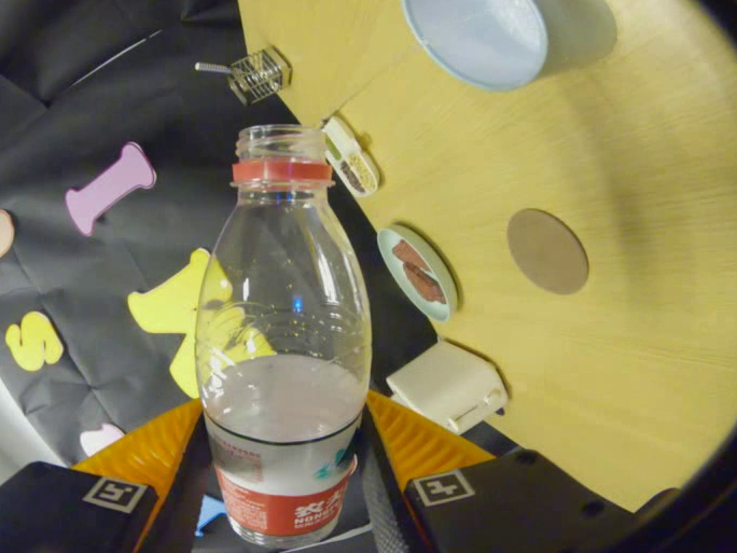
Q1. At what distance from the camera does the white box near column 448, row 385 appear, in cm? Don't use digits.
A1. fifty-six centimetres

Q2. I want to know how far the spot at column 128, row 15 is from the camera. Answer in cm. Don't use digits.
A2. fifty-four centimetres

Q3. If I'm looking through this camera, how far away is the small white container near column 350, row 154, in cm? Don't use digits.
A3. sixty-two centimetres

